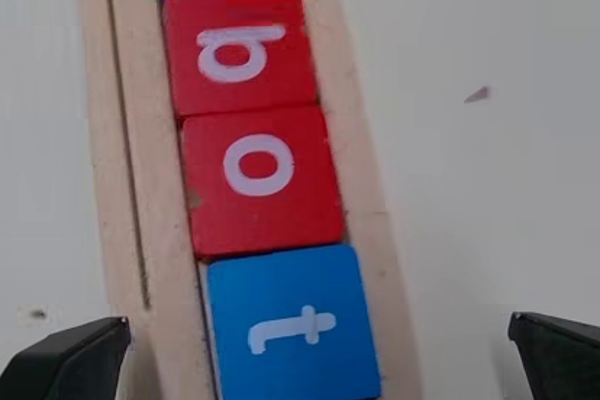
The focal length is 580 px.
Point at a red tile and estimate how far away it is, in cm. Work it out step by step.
Position in the image: (238, 48)
Endpoints: (169, 55), (307, 39)
Span in the image = sqrt((307 - 169)^2 + (55 - 39)^2) = 139 px
Physical span: about 3.1 cm
Distance = focal length * physical span / span in the image = 580 * 3.1 / 139 = 12.9 cm
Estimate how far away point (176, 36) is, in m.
0.124
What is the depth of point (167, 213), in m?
0.120
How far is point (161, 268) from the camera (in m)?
0.118
